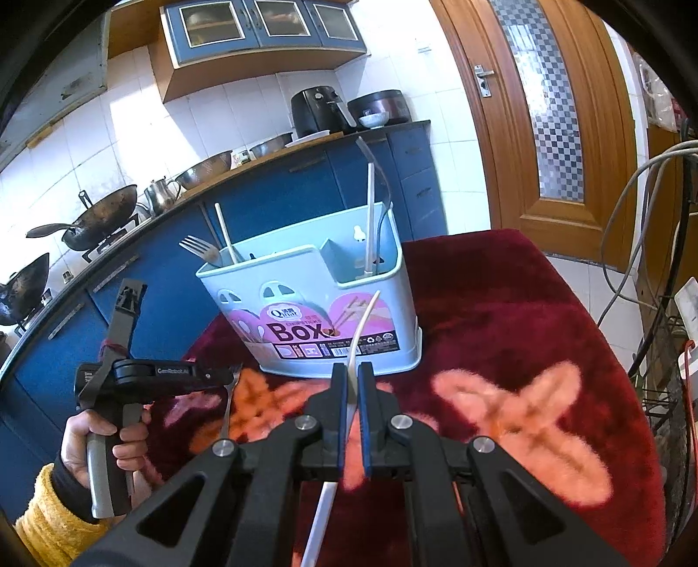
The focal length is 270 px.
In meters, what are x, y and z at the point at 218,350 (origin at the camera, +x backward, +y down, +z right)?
(-0.365, 0.073, -0.198)

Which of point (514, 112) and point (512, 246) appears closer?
point (512, 246)

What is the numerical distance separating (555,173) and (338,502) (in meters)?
1.49

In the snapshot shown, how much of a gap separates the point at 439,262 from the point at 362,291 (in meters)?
0.23

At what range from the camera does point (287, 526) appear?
4.4 centimetres

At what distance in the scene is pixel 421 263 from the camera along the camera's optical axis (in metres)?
0.40

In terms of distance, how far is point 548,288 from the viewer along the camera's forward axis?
0.849 feet

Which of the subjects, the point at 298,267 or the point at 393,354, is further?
the point at 393,354

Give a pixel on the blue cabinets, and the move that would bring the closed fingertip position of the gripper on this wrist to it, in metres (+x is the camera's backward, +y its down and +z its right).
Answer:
[305, 187], offset (-0.682, -0.414, -0.149)

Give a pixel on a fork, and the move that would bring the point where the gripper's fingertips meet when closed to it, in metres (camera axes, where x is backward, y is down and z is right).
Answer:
[198, 249], offset (-0.124, -0.094, -0.165)

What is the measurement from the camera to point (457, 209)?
1455 mm

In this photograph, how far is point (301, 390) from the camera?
255 millimetres

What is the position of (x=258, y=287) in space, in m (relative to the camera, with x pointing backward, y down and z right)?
(-0.214, -0.013, -0.077)

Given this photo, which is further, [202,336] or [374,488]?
[202,336]

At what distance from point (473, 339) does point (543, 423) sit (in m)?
0.12

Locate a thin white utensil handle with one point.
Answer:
(361,327)

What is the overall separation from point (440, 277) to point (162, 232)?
0.64m

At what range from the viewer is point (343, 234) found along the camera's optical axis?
0.24 metres

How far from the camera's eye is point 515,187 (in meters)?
1.12

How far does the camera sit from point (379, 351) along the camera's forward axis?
235 mm

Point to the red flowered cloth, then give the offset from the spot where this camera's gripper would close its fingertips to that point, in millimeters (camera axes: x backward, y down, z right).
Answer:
(501,305), offset (-137, -33, 169)
